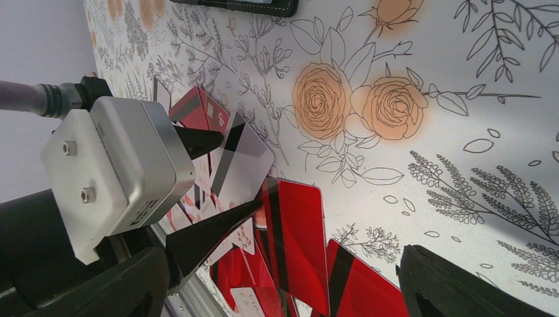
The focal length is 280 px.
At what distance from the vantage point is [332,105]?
0.458 ft

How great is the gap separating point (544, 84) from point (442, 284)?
0.064m

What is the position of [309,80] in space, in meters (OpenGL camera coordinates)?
(0.015, 0.042, -0.147)

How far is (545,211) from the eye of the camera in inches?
3.40

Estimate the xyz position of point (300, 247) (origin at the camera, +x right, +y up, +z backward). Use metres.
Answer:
(0.013, -0.056, -0.184)

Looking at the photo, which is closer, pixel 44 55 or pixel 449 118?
pixel 449 118

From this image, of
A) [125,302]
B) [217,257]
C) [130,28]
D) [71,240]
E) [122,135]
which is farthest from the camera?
[130,28]

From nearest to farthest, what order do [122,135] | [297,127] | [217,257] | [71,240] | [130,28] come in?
[122,135]
[71,240]
[297,127]
[217,257]
[130,28]

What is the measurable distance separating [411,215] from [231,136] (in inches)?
5.60

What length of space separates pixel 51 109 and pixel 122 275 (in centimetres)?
7.5

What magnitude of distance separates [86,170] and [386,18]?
0.413ft

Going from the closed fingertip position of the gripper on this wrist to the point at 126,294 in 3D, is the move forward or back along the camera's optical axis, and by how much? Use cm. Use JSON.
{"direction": "back", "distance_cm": 2.1}

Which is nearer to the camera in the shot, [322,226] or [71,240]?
[71,240]

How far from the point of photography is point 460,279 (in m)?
0.068

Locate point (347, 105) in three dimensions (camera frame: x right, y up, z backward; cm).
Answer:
(3.1, 2.6, -13.3)

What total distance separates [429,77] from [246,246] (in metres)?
0.190

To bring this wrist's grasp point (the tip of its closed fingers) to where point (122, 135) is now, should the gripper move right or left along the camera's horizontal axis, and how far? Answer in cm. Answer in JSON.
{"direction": "left", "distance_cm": 5.7}

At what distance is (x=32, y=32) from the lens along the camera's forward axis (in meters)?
0.535

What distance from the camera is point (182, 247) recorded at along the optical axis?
14.7cm

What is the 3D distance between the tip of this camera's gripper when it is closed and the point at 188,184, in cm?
5.1

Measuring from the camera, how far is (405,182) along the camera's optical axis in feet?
0.391

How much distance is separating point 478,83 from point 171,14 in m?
0.255

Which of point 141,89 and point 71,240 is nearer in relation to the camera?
point 71,240

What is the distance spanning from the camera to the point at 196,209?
0.311 meters

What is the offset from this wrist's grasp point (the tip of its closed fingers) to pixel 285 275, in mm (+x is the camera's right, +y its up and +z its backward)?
(1, -49, -109)

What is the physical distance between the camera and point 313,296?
185 millimetres

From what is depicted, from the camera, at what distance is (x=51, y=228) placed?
0.135 meters
